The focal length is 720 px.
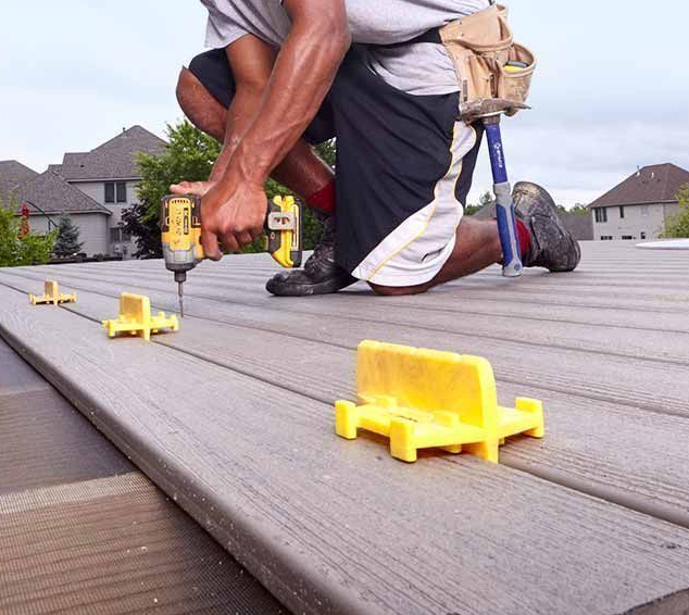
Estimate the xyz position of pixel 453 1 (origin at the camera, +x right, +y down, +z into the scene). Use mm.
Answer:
(367, -1028, 2362)

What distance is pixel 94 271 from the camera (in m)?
5.36

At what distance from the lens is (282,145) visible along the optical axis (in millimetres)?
1885

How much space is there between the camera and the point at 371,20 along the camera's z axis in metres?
2.20

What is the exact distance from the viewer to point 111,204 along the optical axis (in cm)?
3665

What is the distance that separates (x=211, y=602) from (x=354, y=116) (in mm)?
1950

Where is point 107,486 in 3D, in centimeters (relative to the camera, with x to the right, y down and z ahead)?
(-25, 18, 77)

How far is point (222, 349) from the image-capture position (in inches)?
54.3

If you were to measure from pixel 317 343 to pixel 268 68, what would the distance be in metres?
1.49

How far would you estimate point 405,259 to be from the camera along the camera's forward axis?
229cm

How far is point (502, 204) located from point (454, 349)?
122cm

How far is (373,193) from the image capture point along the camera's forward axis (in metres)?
2.25

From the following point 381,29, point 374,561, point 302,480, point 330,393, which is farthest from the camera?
point 381,29

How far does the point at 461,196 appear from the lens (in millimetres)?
2453

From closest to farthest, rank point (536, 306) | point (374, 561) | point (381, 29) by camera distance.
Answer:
1. point (374, 561)
2. point (536, 306)
3. point (381, 29)

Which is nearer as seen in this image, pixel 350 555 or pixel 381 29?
pixel 350 555

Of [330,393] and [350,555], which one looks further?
[330,393]

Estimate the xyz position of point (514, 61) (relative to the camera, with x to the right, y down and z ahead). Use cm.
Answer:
(58, -84, 241)

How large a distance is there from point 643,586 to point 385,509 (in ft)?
0.69

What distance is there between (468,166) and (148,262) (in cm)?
419

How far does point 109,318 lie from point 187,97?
1.14 meters

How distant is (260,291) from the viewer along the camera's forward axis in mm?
2746

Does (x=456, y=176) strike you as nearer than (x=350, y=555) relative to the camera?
No
